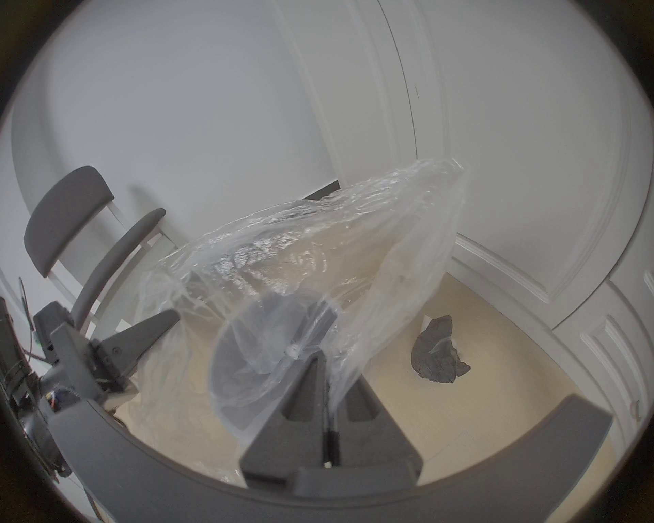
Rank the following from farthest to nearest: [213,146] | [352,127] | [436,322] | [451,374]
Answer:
[213,146] → [352,127] → [436,322] → [451,374]

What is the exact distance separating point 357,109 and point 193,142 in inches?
24.36

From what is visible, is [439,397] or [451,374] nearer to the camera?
[451,374]

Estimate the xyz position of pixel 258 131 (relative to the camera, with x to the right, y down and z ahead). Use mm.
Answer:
(-280, -542, 600)

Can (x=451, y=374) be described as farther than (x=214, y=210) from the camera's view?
No

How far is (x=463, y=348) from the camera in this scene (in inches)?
12.09

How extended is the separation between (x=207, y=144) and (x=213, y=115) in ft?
0.384

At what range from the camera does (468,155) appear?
20.8cm

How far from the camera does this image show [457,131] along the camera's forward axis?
0.647ft

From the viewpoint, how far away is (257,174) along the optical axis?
0.701m

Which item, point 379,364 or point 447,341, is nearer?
point 447,341

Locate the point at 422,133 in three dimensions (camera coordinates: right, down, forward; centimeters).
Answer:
(17.8, -23.8, 25.7)

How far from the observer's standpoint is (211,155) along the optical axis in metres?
0.564

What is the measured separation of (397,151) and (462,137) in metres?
0.162

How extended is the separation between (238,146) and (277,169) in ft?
0.651

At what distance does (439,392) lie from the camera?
27.2 cm

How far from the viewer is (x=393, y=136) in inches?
12.57

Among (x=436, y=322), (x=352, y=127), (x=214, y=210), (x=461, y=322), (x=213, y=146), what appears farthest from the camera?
(x=214, y=210)

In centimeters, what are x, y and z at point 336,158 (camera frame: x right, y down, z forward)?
(3.8, -37.5, 58.3)

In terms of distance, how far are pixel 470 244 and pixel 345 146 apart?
1.477 feet

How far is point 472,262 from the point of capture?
319 mm

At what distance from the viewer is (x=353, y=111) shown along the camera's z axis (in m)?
0.361

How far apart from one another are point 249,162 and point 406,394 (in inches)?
36.57
